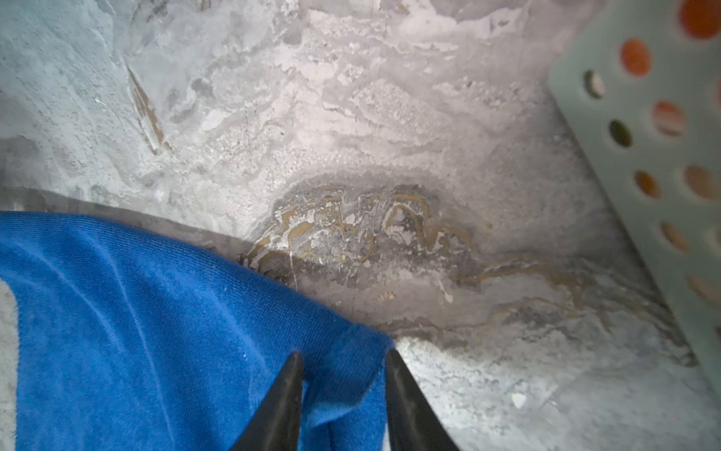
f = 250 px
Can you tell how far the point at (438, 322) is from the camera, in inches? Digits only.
4.3
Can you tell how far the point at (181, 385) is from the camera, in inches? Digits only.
5.7
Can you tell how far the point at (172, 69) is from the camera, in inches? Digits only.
5.5
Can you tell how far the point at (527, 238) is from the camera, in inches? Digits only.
3.9
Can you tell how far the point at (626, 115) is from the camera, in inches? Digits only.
2.6
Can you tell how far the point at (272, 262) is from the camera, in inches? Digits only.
5.1
